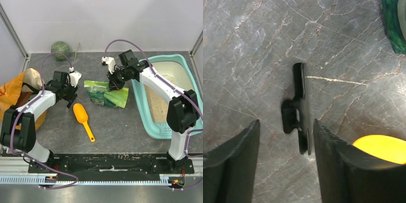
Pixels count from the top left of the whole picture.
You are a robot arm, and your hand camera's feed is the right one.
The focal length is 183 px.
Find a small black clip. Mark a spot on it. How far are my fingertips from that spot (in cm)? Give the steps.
Where the fingertips would meet: pixel (287, 124), depth ≈ 14.9 cm
Small black clip: pixel (299, 108), depth ≈ 20.2 cm
Forward = object depth - fingertip depth = 20.2 - 14.9 = 5.3 cm
Right of the fingertips ≈ 1.3 cm
Down from the fingertips ≈ -1.2 cm
Straight-line distance = sqrt(forward^2 + right^2 + down^2) = sqrt(5.3^2 + 1.3^2 + (-1.2)^2) = 5.6 cm
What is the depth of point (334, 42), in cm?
19.1
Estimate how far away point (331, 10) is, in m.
0.185
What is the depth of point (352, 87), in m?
0.197
